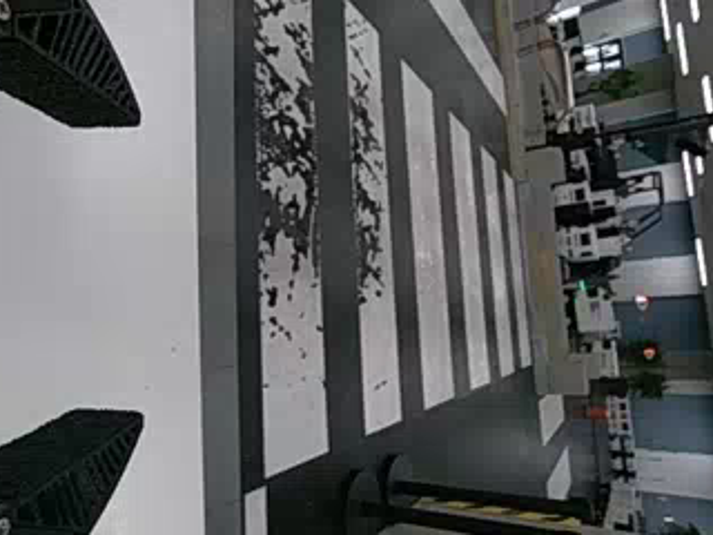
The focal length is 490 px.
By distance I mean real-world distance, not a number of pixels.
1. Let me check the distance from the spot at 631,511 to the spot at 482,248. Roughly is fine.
7.9 m
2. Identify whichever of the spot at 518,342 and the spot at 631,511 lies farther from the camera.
the spot at 631,511
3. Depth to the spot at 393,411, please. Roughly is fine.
2.5 m
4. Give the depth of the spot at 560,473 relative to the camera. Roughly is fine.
6.7 m
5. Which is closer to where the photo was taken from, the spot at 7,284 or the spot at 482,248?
the spot at 7,284
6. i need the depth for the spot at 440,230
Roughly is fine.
3.5 m
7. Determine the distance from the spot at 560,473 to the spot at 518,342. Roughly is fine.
2.6 m
